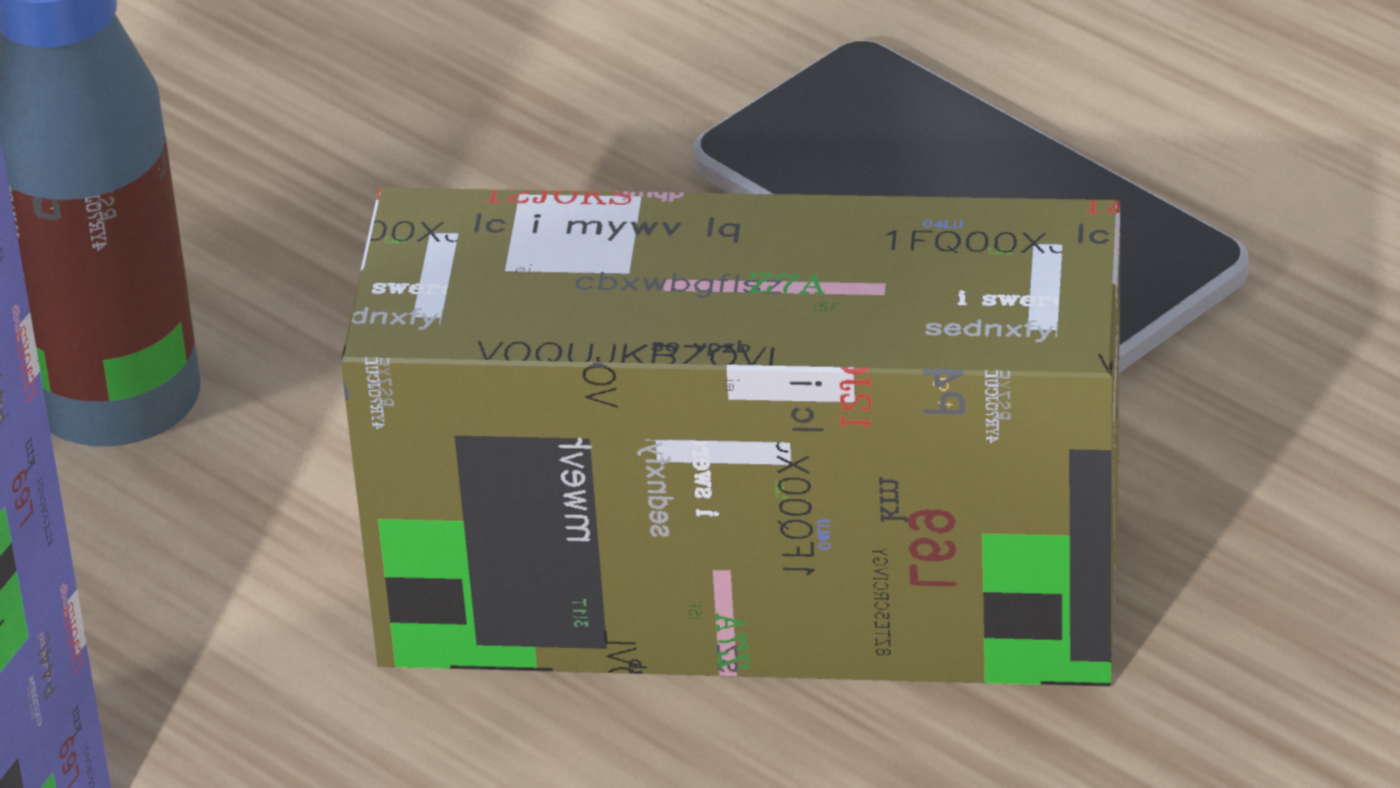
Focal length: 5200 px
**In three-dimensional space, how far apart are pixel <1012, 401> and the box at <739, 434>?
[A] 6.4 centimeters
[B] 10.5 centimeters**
[A]

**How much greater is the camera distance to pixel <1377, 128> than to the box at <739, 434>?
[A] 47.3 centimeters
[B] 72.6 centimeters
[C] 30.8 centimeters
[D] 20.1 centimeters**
[D]

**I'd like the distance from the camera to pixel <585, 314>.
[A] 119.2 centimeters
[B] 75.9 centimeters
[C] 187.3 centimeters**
[A]

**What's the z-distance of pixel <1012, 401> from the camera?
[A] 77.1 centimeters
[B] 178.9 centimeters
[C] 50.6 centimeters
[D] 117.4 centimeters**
[D]

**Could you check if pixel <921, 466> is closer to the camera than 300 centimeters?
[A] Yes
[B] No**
[A]

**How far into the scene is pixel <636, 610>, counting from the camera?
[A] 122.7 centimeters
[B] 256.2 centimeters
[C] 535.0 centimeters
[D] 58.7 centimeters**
[A]

